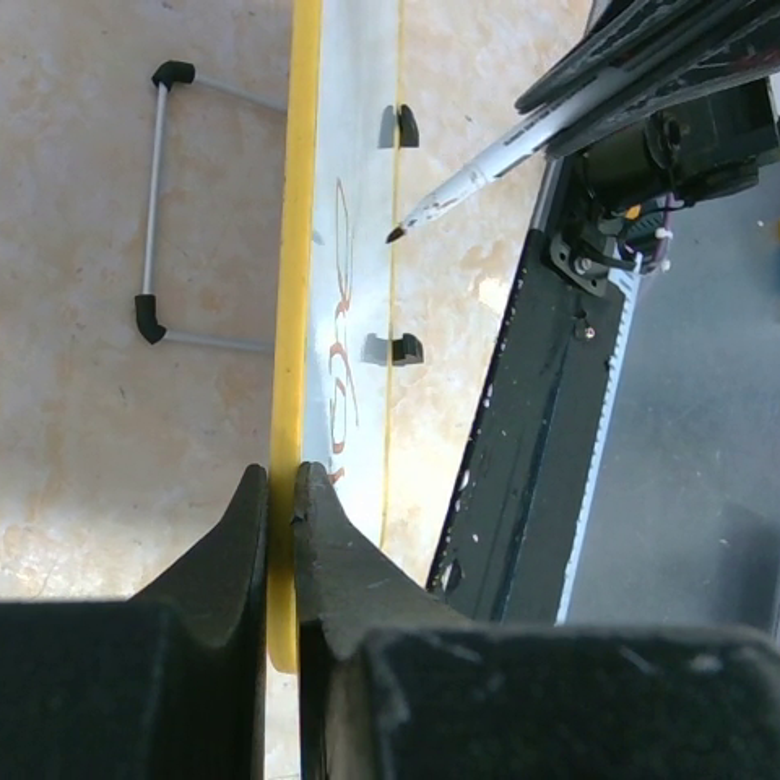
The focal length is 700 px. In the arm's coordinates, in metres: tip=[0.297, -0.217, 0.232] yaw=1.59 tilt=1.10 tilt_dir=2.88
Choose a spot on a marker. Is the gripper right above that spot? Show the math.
Marker: pixel (550, 121)
Where the gripper would land: (66, 493)
Offset right in the picture ≈ 0.086 m
Offset up in the picture ≈ 0.106 m
Picture right, in the arm's axes = (cos(yaw), sin(yaw)) = (cos(1.59), sin(1.59)) = (-0.019, 1.000)
Picture up, in the arm's axes = (-sin(yaw), cos(yaw)) = (-1.000, -0.019)
Move = offset right · picture right + offset up · picture up = 0.086 · (-0.019, 1.000) + 0.106 · (-1.000, -0.019) = (-0.108, 0.084) m
Goal = tip + move = (0.297, -0.217) + (-0.108, 0.084) = (0.189, -0.133) m
Distance to move = √((-0.108)² + 0.084²) = 0.137 m
Lined up (within 0.02 m)? 0.137 ≥ 0.02, so no
